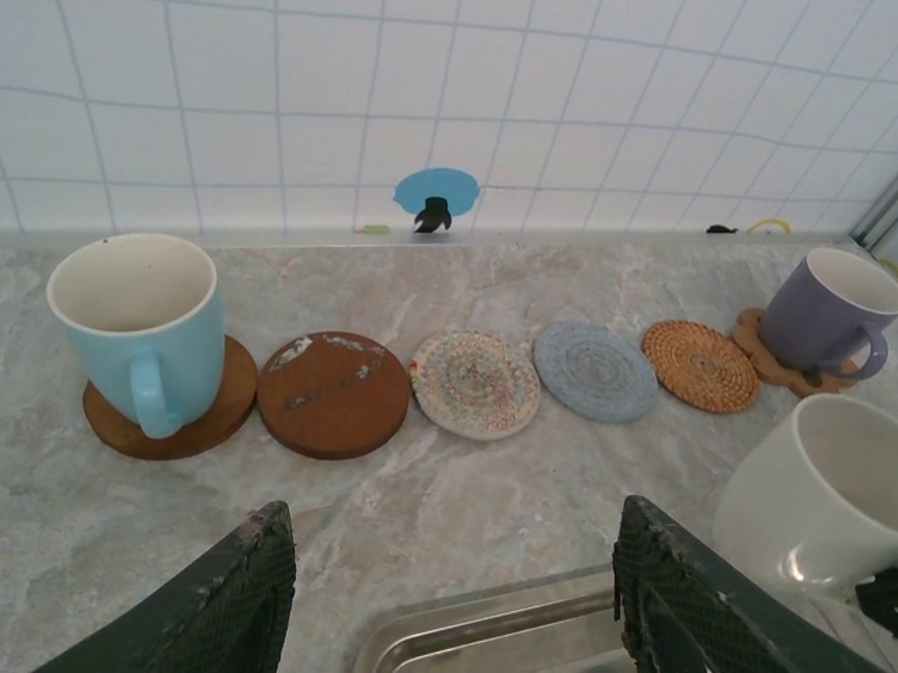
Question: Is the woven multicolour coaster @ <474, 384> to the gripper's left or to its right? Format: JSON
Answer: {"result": "right"}

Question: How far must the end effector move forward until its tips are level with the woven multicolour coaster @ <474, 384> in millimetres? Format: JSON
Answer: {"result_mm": 297}

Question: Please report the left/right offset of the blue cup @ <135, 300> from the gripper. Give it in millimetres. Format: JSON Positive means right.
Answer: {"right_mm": -196}

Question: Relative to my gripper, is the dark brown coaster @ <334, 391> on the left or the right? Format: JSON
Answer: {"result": "left"}

